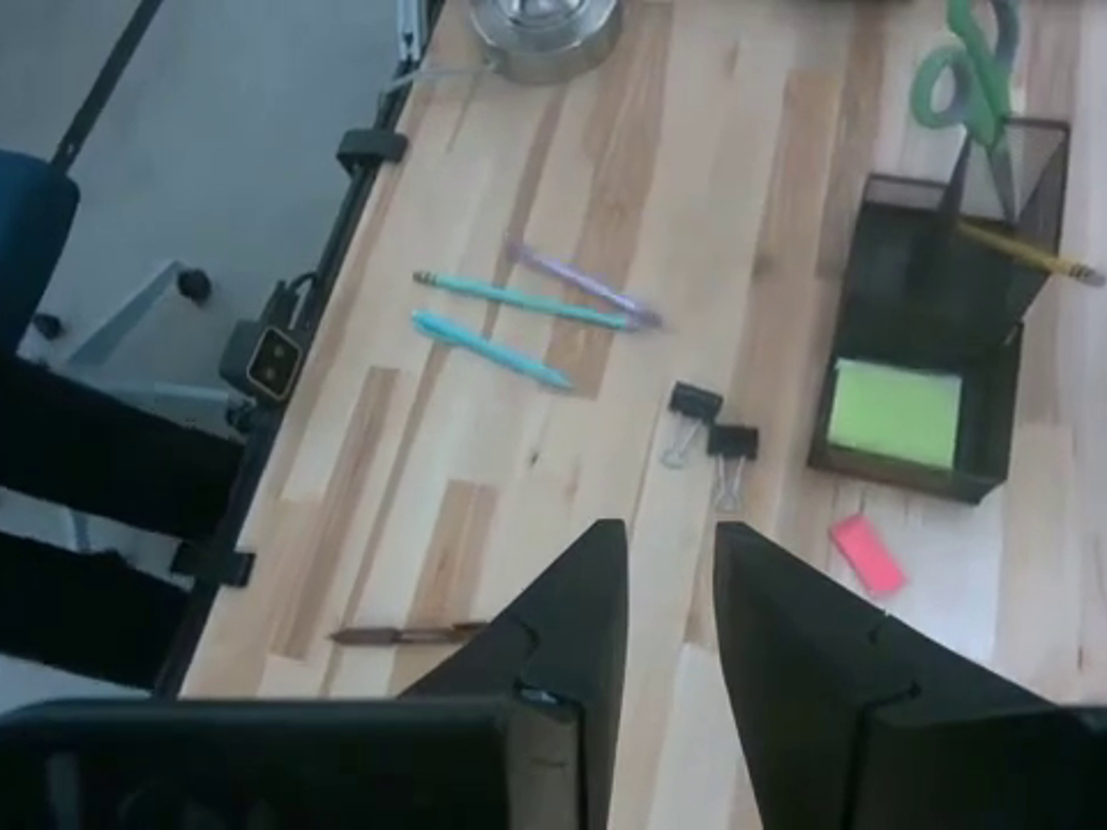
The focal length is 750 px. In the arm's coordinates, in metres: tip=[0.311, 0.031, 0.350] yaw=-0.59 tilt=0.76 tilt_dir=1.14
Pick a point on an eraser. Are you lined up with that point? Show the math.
Eraser: pixel (856, 538)
Spot straight below the gripper: (703, 683)
Offset right in the picture ≈ 0.098 m
Offset up in the picture ≈ 0.084 m
Picture right, in the arm's axes = (cos(yaw), sin(yaw)) = (cos(-0.59), sin(-0.59)) = (0.831, -0.556)
Picture up, in the arm's axes = (-sin(yaw), cos(yaw)) = (0.556, 0.831)
Move = offset right * picture right + offset up * picture up = 0.098 * (0.831, -0.556) + 0.084 * (0.556, 0.831) = (0.128, 0.015) m
Goal = tip + move = (0.311, 0.031) + (0.128, 0.015) = (0.439, 0.046) m
Distance to move = sqrt(0.128^2 + 0.015^2) = 0.129 m
Lined up (within 0.02 m)? 0.129 >= 0.02, so no
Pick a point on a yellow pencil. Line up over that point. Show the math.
Yellow pencil: pixel (1025, 252)
Spot straight below the gripper: (703, 683)
Offset right in the picture ≈ 0.190 m
Offset up in the picture ≈ 0.220 m
Picture right, in the arm's axes = (cos(yaw), sin(yaw)) = (cos(-0.59), sin(-0.59)) = (0.831, -0.556)
Picture up, in the arm's axes = (-sin(yaw), cos(yaw)) = (0.556, 0.831)
Move = offset right * picture right + offset up * picture up = 0.190 * (0.831, -0.556) + 0.220 * (0.556, 0.831) = (0.280, 0.077) m
Goal = tip + move = (0.311, 0.031) + (0.280, 0.077) = (0.591, 0.108) m
Distance to move = sqrt(0.280^2 + 0.077^2) = 0.290 m
Already lined up (within 0.02 m)? 0.290 >= 0.02, so no
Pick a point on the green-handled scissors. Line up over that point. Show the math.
Green-handled scissors: pixel (979, 65)
Spot straight below the gripper: (703, 683)
Offset right in the picture ≈ 0.161 m
Offset up in the picture ≈ 0.298 m
Picture right, in the arm's axes = (cos(yaw), sin(yaw)) = (cos(-0.59), sin(-0.59)) = (0.831, -0.556)
Picture up, in the arm's axes = (-sin(yaw), cos(yaw)) = (0.556, 0.831)
Move = offset right * picture right + offset up * picture up = 0.161 * (0.831, -0.556) + 0.298 * (0.556, 0.831) = (0.299, 0.158) m
Goal = tip + move = (0.311, 0.031) + (0.299, 0.158) = (0.610, 0.189) m
Distance to move = sqrt(0.299^2 + 0.158^2) = 0.338 m
Already lined up (within 0.02 m)? 0.338 >= 0.02, so no
